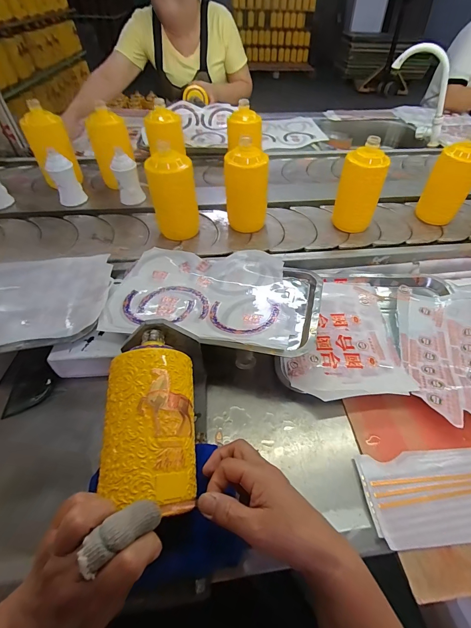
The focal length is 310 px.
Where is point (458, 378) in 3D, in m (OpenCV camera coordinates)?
(0.337, 0.096, 0.438)

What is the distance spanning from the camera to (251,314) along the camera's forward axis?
0.491m

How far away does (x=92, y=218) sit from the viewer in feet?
2.378

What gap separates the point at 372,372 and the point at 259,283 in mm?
238

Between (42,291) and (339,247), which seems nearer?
(42,291)

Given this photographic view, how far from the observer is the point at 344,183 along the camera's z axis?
63.4 cm

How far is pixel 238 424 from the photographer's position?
42.0 centimetres

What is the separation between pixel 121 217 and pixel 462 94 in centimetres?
150.9

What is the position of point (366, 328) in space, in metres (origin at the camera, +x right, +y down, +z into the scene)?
(0.234, 0.025, 0.525)

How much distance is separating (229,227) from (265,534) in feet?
1.935

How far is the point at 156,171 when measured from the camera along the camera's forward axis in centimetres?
58.8

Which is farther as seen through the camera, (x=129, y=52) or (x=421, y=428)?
(x=129, y=52)

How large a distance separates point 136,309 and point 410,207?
2.332ft

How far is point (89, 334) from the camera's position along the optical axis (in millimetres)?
473

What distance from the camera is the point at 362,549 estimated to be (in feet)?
1.044

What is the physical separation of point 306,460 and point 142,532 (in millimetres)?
219

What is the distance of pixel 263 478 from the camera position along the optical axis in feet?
0.911

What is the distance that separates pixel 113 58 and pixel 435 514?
4.925 ft

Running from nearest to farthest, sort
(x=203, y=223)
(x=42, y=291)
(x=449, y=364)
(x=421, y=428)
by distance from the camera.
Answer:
(x=421, y=428) → (x=449, y=364) → (x=42, y=291) → (x=203, y=223)

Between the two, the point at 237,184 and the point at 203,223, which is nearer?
the point at 237,184

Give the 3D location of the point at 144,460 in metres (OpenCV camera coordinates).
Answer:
(-0.077, 0.128, 0.279)

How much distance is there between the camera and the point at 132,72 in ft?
3.767

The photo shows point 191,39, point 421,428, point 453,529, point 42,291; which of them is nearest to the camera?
point 453,529
